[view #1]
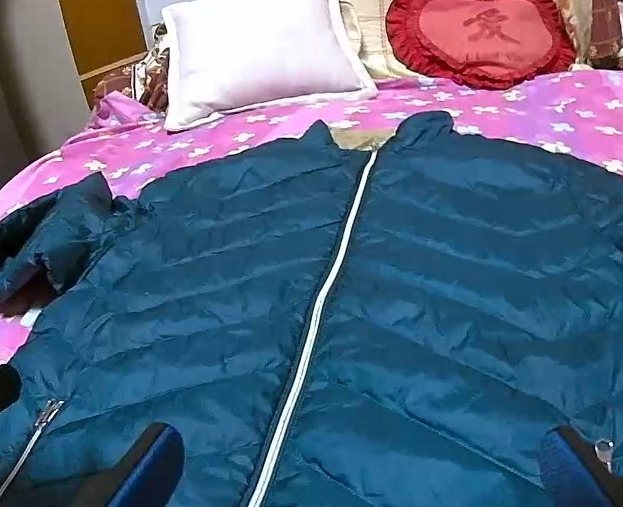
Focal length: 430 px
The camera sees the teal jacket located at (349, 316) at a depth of 27.7 cm.
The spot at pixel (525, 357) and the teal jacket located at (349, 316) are 11.5 cm apart.
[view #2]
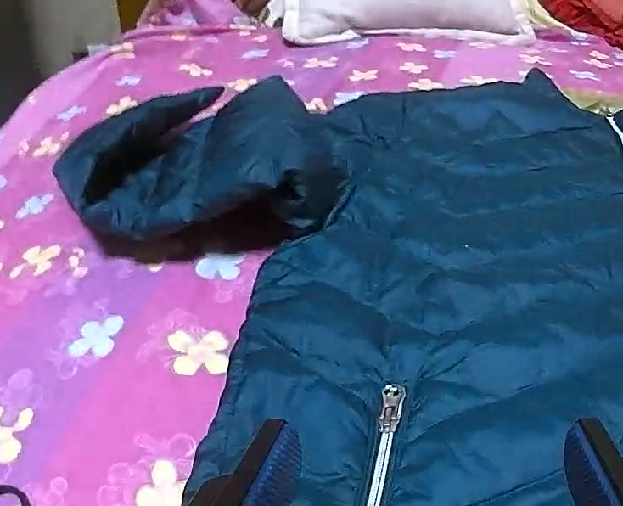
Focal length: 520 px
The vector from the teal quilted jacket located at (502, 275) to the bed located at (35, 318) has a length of 32.7 cm.
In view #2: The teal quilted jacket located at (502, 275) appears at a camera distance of 29.4 cm.
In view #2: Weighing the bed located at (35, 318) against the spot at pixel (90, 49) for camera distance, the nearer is the bed located at (35, 318).
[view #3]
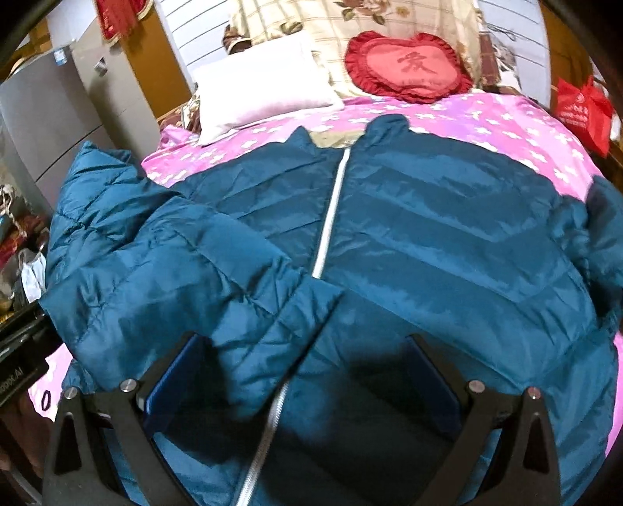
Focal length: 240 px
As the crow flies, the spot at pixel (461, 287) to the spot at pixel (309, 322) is 10.2 cm.
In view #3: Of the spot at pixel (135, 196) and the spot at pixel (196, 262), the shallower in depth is the spot at pixel (196, 262).
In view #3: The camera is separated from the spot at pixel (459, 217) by 17.1 cm.
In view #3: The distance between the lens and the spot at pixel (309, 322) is 13.3 cm.
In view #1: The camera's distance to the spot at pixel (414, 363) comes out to 22.9 cm.
